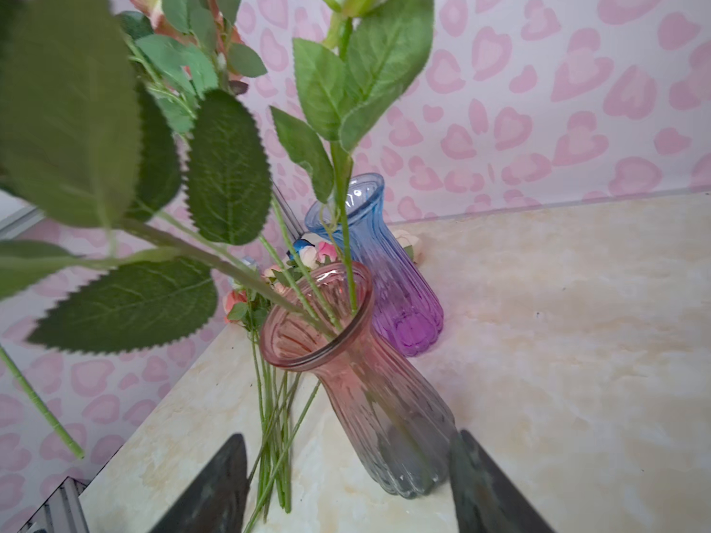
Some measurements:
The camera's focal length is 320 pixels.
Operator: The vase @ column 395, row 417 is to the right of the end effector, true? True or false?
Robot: true
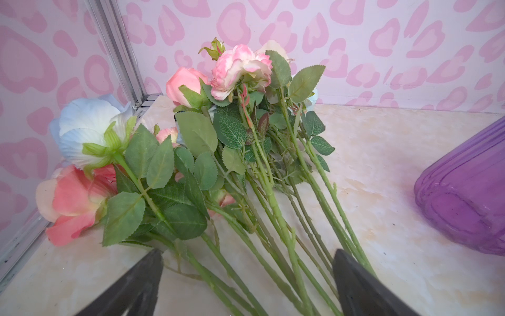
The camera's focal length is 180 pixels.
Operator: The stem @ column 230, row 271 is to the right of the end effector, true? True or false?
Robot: false
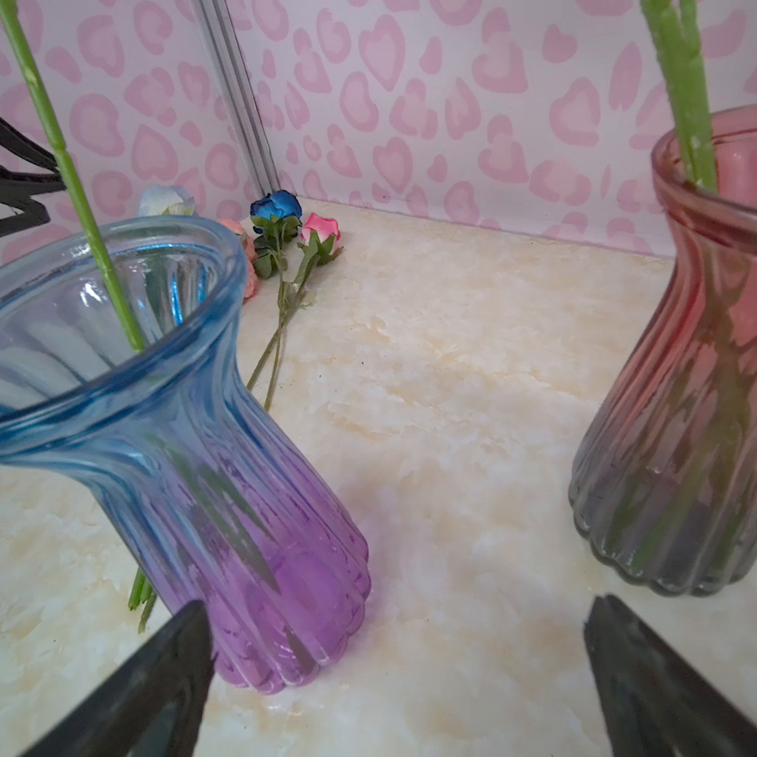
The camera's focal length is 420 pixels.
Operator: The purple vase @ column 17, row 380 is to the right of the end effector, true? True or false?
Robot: false
